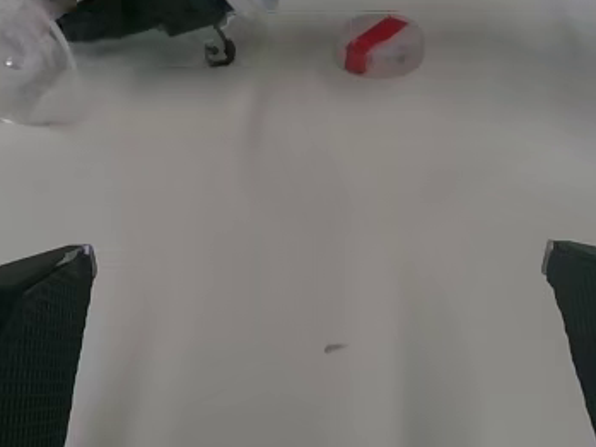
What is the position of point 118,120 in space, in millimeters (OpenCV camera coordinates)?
(-77, -44, 285)

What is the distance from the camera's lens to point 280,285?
0.215 metres

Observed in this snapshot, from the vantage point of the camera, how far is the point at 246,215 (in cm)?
24.0

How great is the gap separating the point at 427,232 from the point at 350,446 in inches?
3.23

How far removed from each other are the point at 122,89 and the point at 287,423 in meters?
0.184

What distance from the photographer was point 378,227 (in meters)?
0.232

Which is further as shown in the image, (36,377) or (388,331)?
(388,331)

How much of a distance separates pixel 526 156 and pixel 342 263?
89mm

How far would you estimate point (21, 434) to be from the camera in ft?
0.239

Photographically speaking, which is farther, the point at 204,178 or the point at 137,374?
the point at 204,178

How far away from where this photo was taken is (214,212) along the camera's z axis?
0.242 meters

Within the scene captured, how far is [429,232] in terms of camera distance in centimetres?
22.9

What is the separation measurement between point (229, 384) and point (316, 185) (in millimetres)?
89

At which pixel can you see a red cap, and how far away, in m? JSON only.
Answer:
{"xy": [373, 40], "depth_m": 0.295}

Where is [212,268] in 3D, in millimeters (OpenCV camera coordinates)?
(-28, 15, 222)

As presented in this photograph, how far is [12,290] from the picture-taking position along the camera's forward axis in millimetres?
75

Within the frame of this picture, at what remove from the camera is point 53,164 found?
26.6cm

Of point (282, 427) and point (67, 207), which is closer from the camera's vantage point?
point (282, 427)
